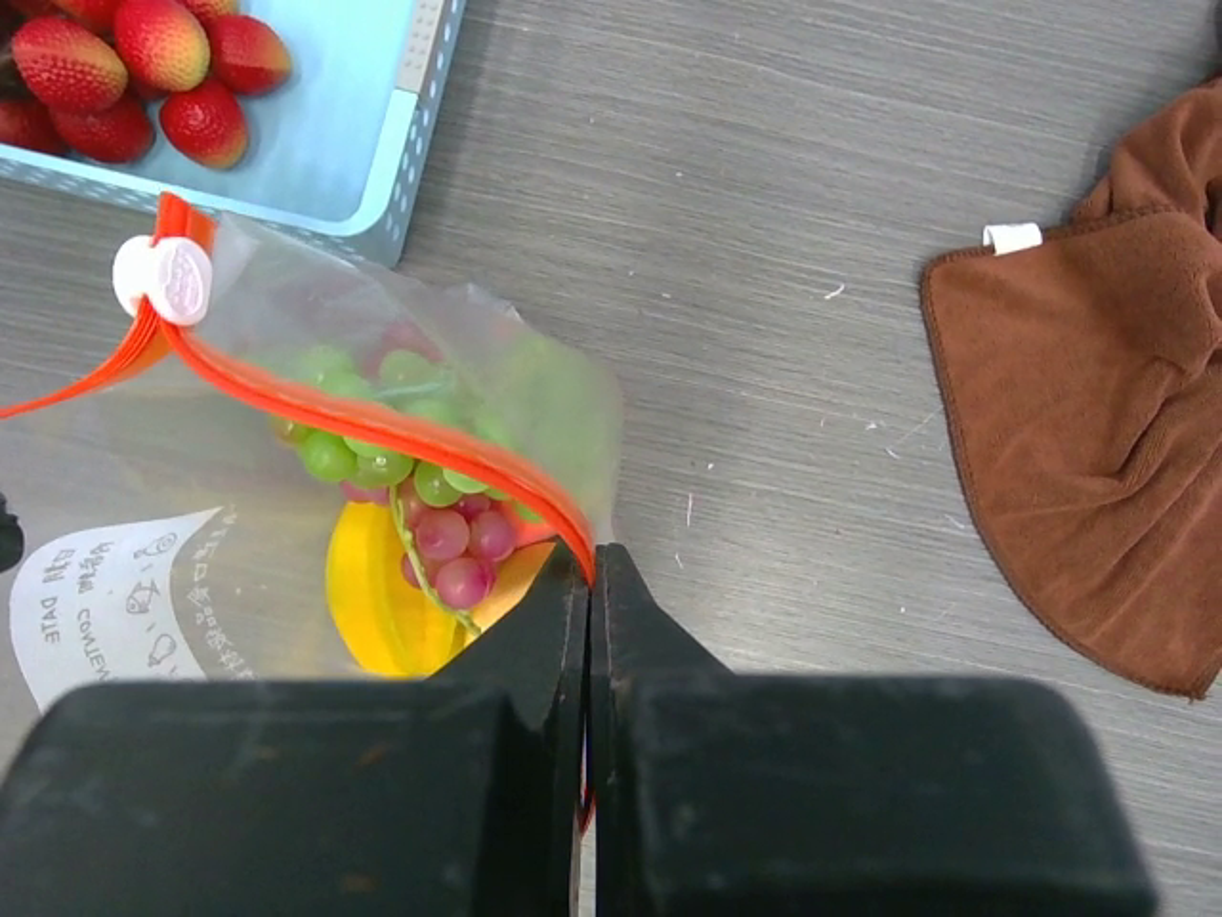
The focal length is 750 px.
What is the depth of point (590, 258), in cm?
38.9
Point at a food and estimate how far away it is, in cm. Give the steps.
Location: (69, 67)
Edges: (37, 96), (97, 37)
Size in the image = sqrt((97 - 37)**2 + (96 - 37)**2) = 84 px
Physical size ~ 3.5 cm
Depth = focal length * physical size / size in the image = 750 * 3.5 / 84 = 31.2 cm
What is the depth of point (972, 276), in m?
0.388
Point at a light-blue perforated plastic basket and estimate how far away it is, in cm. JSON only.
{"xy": [333, 167], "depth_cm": 38.3}
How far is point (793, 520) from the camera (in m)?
0.390
